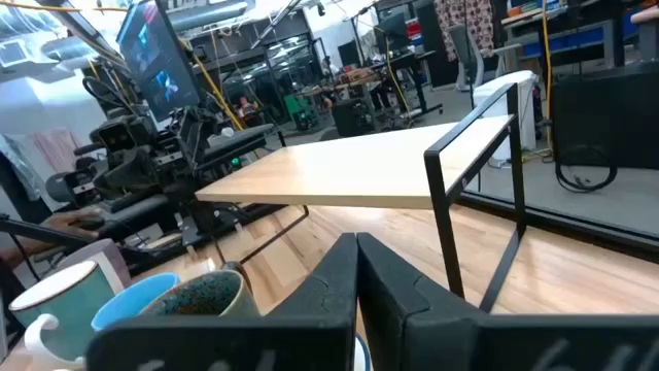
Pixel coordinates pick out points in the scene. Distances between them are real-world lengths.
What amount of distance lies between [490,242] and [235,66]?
16.080 feet

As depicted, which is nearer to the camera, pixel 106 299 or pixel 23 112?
pixel 106 299

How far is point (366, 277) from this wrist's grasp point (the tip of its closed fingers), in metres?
0.023

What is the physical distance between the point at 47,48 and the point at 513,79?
466.2 cm

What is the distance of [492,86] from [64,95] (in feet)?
14.604

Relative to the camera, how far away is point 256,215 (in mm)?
767

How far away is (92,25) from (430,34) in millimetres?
4135

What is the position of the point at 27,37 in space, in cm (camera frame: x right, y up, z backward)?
(-318.5, 159.8, -352.8)

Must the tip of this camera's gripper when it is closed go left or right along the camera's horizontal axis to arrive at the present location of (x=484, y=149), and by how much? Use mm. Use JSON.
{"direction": "right", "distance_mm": 130}

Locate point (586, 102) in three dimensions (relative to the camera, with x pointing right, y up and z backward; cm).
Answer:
(151.9, 49.6, -192.7)

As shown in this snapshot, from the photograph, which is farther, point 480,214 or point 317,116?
point 317,116

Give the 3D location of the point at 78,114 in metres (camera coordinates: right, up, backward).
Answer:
(-2.896, 0.850, -3.864)

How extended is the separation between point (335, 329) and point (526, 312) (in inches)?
13.11

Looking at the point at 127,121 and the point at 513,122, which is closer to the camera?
the point at 513,122

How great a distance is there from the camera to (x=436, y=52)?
15.231 feet

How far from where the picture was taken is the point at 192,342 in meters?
0.035

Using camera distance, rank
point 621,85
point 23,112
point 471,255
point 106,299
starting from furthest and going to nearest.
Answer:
1. point 23,112
2. point 621,85
3. point 106,299
4. point 471,255

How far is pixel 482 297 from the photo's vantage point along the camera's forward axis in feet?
1.093

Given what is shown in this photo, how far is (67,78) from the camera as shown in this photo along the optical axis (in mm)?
3785

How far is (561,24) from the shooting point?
2262mm

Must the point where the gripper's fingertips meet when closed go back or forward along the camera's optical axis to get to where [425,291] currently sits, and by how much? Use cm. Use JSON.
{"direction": "back", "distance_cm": 4.3}

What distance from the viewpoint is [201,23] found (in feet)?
14.459

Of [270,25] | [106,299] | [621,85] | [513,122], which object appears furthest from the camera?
[270,25]

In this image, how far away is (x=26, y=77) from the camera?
3583 mm

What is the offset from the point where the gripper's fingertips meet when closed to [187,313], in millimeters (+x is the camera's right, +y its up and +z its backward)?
(-141, -101, -204)

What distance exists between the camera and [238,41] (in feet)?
15.424

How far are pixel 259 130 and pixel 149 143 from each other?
2.332ft
